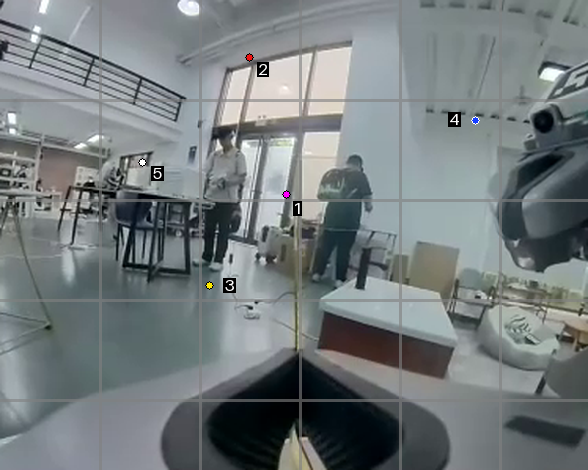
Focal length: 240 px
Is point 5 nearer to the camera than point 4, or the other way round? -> point 4
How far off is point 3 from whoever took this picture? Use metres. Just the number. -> 2.10
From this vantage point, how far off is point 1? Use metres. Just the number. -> 4.59
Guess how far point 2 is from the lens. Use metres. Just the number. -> 4.96
